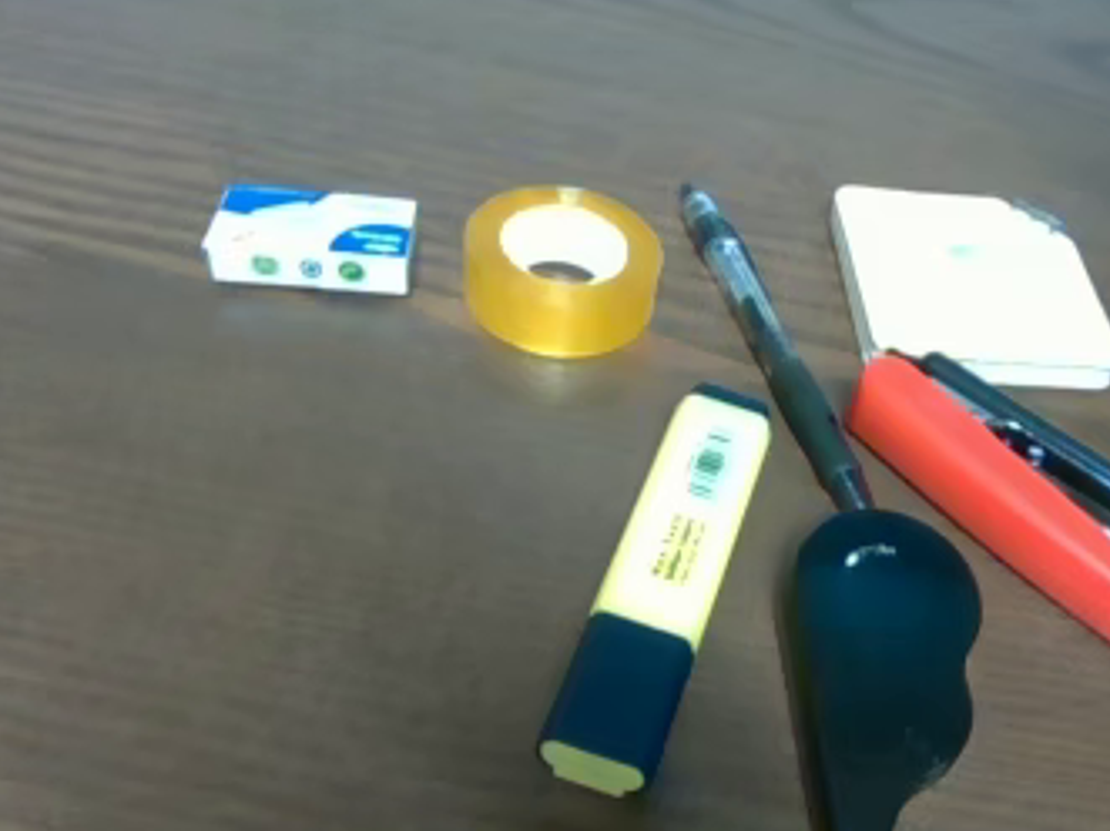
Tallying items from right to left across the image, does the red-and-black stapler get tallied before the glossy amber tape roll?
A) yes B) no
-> A)
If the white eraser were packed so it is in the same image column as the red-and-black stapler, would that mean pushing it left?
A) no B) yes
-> A)
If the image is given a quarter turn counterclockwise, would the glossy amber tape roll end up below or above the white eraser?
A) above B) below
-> A)
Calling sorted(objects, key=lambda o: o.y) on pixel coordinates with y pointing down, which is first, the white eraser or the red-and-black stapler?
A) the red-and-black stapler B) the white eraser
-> B)
